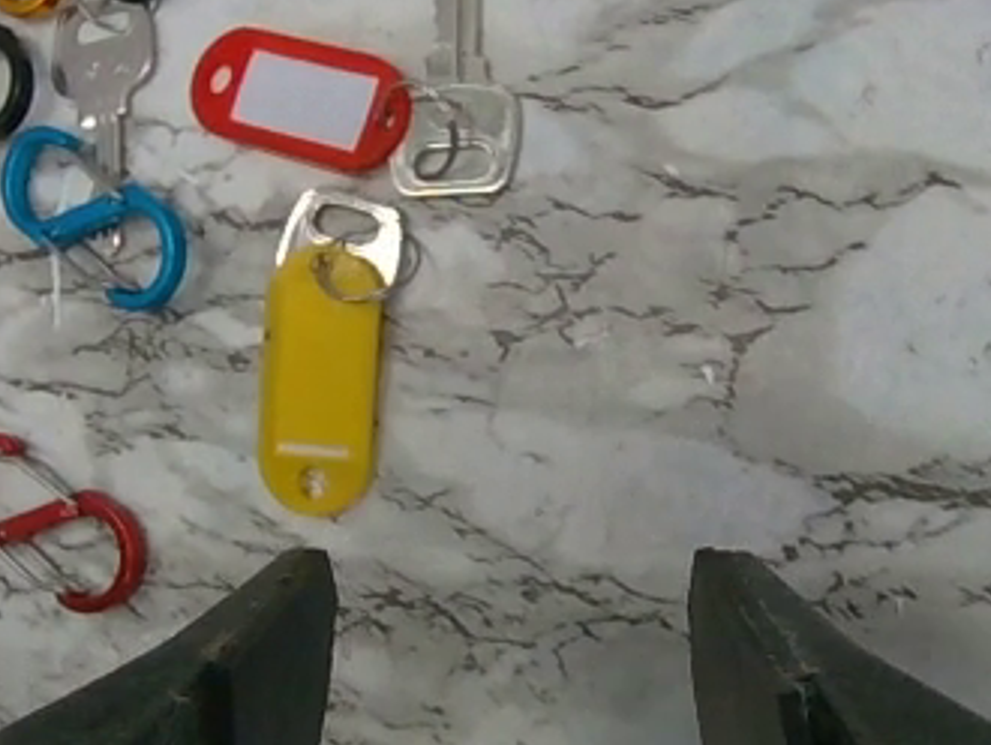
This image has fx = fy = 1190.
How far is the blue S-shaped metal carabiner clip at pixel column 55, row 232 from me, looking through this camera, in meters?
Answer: It's 0.235 meters away.
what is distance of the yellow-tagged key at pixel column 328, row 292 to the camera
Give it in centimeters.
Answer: 21.1 centimeters or so.
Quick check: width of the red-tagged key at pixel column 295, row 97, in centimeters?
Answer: It measures about 2.2 centimeters.
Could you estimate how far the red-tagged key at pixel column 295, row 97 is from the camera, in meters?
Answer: Close to 0.221 meters.
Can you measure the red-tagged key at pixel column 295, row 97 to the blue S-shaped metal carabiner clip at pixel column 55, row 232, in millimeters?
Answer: Roughly 58 millimeters.
